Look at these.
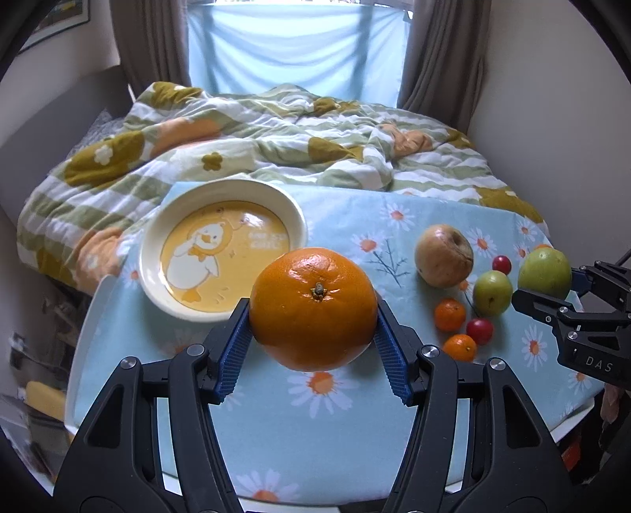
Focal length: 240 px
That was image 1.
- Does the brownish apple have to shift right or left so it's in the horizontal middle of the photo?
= left
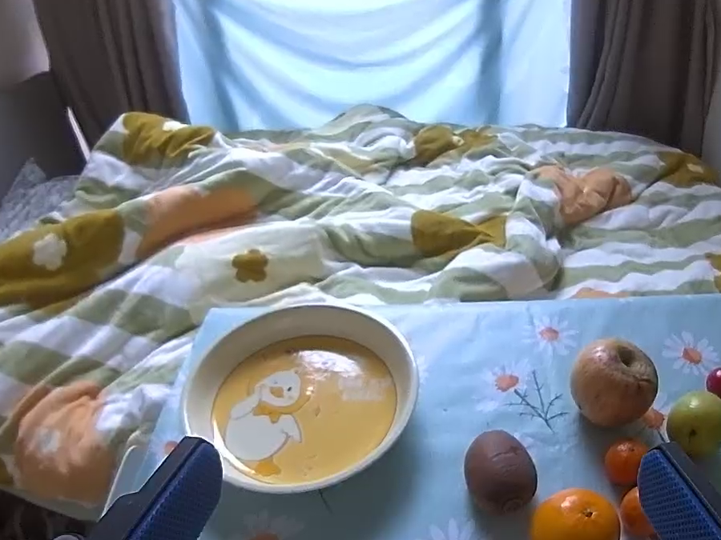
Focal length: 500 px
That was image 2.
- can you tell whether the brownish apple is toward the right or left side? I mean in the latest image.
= right
